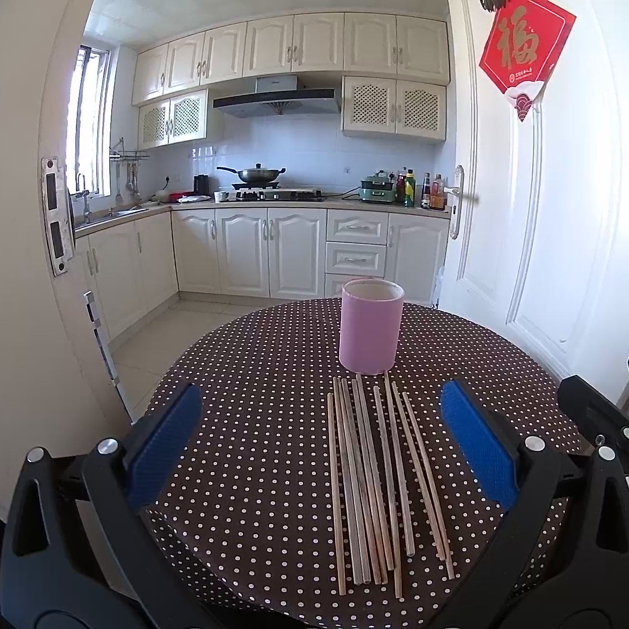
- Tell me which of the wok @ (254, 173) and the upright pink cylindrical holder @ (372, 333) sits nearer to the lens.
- The upright pink cylindrical holder.
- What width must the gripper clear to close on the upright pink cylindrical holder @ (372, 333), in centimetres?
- 7.4 centimetres.
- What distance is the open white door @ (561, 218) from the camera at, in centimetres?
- 41.0 centimetres.
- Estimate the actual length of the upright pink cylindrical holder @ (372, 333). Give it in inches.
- 5.2 inches.
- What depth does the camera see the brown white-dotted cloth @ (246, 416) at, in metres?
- 0.299 metres.
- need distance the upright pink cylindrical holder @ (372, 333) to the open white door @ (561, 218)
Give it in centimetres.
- 43.6 centimetres.
